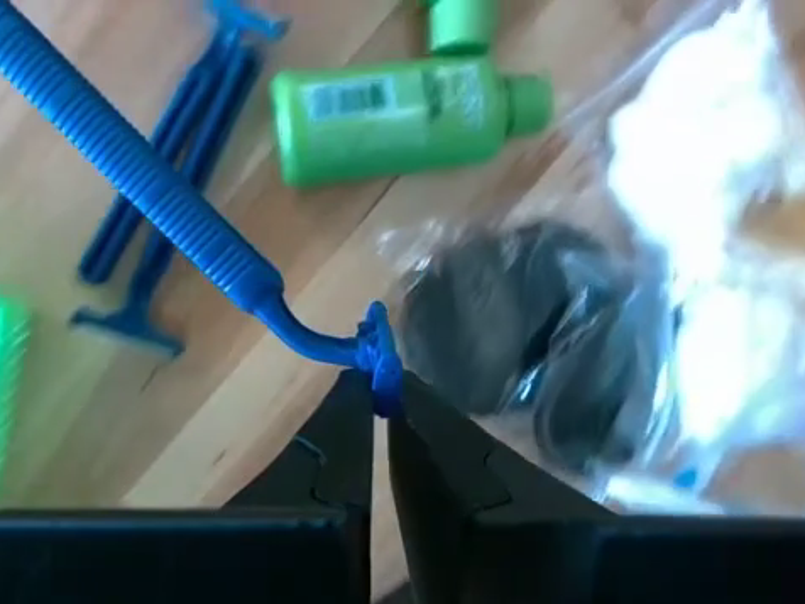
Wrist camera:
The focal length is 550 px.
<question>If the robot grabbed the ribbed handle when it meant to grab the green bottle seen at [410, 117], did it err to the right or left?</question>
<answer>left</answer>
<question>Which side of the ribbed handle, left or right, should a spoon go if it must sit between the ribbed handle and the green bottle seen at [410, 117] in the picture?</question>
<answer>right</answer>
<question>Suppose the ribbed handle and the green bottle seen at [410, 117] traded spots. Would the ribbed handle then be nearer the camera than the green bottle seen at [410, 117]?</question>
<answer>no</answer>
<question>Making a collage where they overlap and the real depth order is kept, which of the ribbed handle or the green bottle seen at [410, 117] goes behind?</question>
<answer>the green bottle</answer>
